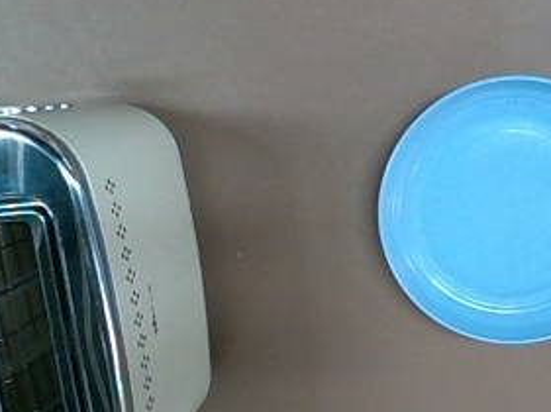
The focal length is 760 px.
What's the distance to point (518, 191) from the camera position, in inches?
21.4
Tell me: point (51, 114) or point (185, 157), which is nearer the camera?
point (51, 114)
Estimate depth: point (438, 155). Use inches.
21.6
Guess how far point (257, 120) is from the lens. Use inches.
22.8
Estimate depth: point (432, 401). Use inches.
23.3
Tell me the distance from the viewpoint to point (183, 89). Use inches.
23.0
